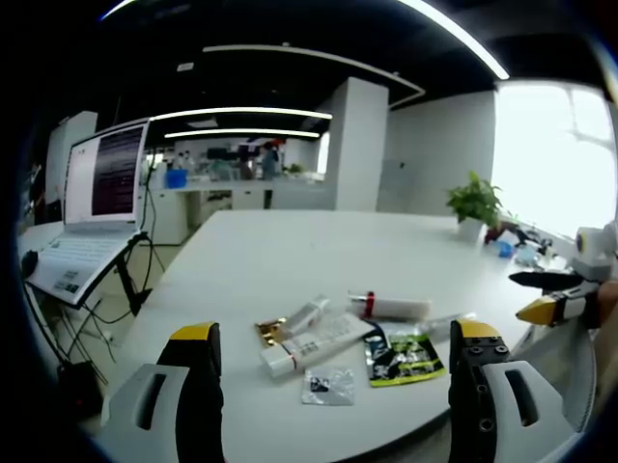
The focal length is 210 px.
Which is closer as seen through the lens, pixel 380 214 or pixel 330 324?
pixel 330 324

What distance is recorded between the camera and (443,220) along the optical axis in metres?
1.435

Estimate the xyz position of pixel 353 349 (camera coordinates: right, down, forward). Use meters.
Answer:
(0.037, 0.174, 0.282)

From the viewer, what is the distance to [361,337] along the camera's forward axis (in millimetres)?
309

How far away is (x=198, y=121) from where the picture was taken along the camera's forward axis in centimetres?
396.4

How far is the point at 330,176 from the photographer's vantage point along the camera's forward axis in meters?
3.066

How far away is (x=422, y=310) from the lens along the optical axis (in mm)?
348

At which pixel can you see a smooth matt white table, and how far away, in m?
(289,251), 0.622 m

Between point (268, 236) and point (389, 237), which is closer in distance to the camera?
point (268, 236)

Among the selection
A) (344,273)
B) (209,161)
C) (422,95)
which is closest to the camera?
(344,273)

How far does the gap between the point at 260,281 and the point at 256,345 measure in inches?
7.63

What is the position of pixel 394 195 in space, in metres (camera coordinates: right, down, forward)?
(1.156, -0.753, 3.497)

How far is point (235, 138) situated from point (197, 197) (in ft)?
10.052

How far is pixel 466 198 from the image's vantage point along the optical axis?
3.026 ft

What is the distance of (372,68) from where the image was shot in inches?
81.89

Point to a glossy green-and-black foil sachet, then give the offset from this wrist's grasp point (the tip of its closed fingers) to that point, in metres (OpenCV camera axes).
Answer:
(403, 355), offset (0.116, 0.132, 0.140)

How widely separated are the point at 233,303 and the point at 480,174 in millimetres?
2773

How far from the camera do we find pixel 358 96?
2431mm

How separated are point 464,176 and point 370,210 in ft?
5.164
